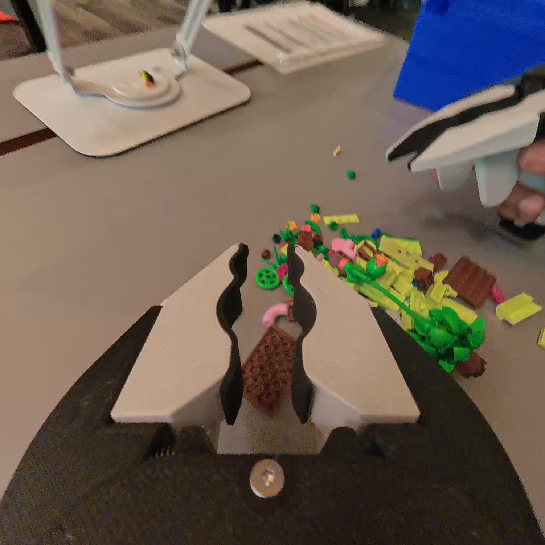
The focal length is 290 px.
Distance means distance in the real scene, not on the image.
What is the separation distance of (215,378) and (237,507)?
0.029 meters

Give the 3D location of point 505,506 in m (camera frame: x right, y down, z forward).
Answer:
(0.040, 0.040, 0.049)

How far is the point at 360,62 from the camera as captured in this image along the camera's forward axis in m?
0.482

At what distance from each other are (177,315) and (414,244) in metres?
0.223

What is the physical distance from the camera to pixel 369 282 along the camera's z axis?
0.192 m

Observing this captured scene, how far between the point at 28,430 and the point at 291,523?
0.570 feet

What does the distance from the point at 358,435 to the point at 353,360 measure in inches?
0.73

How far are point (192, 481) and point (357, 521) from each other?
0.089 feet

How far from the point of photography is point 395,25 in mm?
2748

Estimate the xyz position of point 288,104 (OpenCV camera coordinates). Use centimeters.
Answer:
(2.1, -21.5, 38.0)

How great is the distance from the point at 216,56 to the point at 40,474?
519 millimetres

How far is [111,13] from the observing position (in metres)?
2.320

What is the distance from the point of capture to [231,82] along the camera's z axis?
386mm

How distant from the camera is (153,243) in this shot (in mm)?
229

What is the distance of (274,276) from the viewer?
0.731 feet

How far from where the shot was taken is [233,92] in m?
0.371

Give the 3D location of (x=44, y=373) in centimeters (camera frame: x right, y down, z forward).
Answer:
(-13.1, 5.8, 16.7)

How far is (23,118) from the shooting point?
30.0cm
